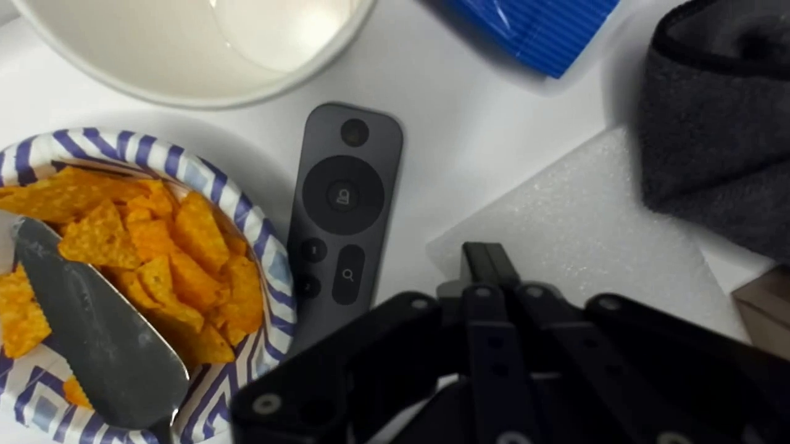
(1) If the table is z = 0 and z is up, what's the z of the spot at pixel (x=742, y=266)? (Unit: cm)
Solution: 0.0
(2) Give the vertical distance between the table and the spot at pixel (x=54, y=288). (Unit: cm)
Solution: 2.4
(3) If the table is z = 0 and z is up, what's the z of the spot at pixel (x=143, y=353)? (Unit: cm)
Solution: 3.1
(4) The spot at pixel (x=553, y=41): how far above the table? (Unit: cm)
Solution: 2.2
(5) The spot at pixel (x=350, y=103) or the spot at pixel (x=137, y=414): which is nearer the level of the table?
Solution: spot at pixel (x=350, y=103)
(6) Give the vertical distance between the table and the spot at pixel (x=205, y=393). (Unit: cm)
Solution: 2.1
